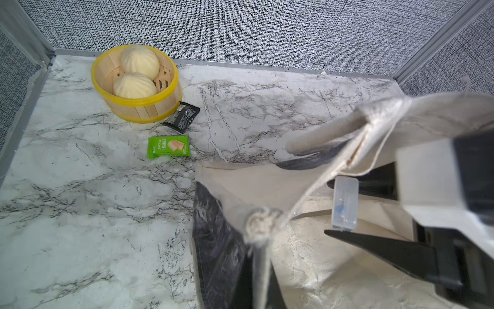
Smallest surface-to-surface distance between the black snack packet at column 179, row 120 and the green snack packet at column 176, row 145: 1.3 cm
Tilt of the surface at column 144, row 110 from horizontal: 87°
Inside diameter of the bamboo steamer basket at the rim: 14.6 cm
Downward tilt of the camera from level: 61°
